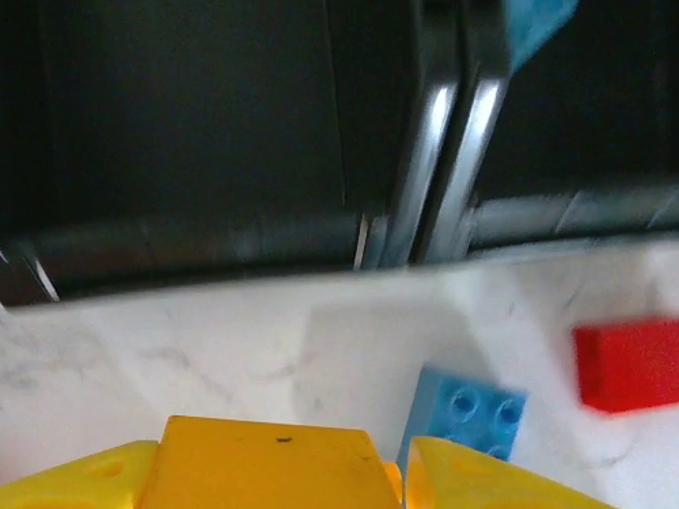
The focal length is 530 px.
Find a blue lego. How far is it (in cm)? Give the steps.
Location: (461, 409)
Opposite edges: (409, 418), (513, 446)
Span in pixels = √((513 − 409)² + (446 − 418)²) = 108 px
True span ≈ 3.5 cm
Distance = focal length × true span / span in pixels = 530 × 3.5 / 108 = 17.2 cm
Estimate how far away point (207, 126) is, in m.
0.182
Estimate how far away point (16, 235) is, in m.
0.140
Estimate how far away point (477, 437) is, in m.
0.177
